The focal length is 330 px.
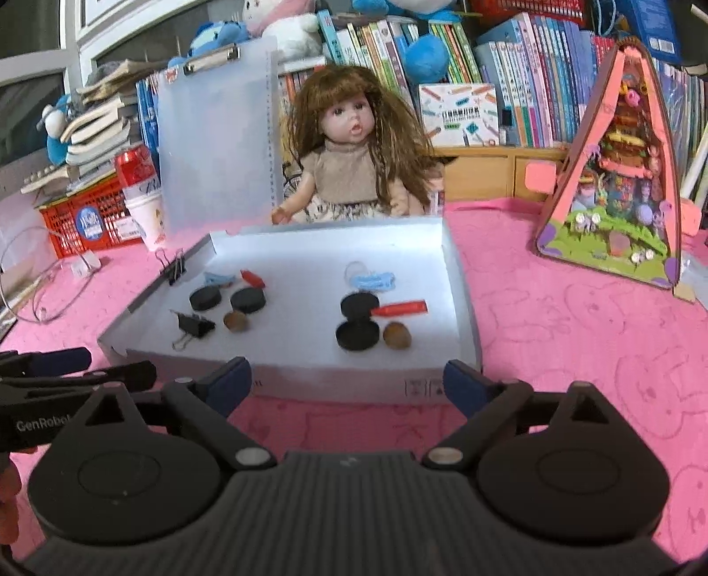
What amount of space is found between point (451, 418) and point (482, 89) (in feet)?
1.48

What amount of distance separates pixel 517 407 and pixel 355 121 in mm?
367

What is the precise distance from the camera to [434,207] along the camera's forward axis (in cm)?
44.1

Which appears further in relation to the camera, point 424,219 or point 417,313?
point 424,219

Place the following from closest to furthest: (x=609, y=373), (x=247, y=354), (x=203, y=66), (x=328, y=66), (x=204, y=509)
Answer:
1. (x=204, y=509)
2. (x=609, y=373)
3. (x=247, y=354)
4. (x=328, y=66)
5. (x=203, y=66)

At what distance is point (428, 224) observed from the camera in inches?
14.35

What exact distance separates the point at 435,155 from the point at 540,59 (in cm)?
25.8

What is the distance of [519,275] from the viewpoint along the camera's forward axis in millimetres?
303

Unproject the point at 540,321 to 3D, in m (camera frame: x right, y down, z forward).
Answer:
(0.161, 0.033, 0.243)

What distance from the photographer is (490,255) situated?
1.139 feet

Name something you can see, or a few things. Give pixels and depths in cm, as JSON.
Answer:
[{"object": "pink triangular dollhouse", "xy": [617, 173], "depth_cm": 24.1}]

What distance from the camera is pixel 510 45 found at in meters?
0.36

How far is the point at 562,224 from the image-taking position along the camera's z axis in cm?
29.6

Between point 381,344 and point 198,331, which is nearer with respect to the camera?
point 381,344

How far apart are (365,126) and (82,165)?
0.57 metres

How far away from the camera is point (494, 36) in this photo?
41.1 cm

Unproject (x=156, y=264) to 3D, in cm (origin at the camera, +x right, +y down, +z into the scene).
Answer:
(-29.4, -2.6, 44.1)

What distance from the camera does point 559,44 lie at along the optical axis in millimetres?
353
